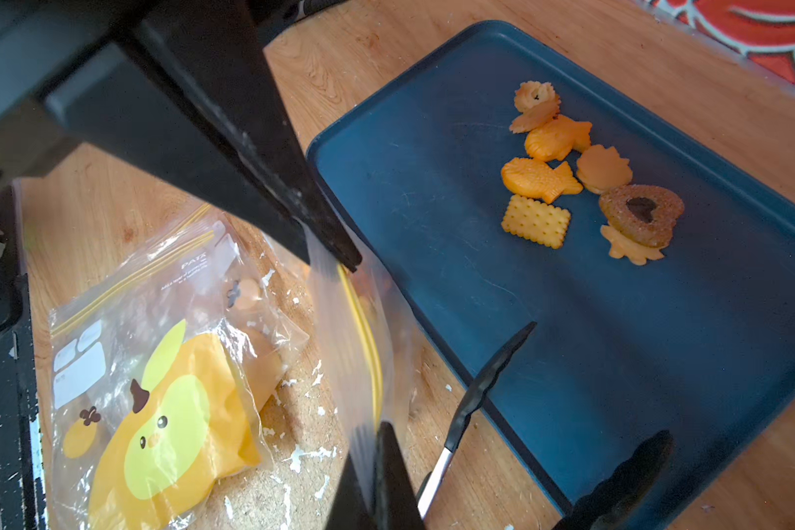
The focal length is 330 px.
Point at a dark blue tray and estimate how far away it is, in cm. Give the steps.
Pixel: (501, 323)
Opposite edges: (452, 371), (688, 135)
Size in pixels = √((688 - 452)² + (371 - 135)²) = 334 px
Physical size ≈ 27.6 cm
Depth = focal length × physical size / size in pixels = 330 × 27.6 / 334 = 27.3 cm
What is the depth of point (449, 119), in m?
0.340
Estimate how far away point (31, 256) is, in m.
0.370
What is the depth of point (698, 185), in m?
0.273
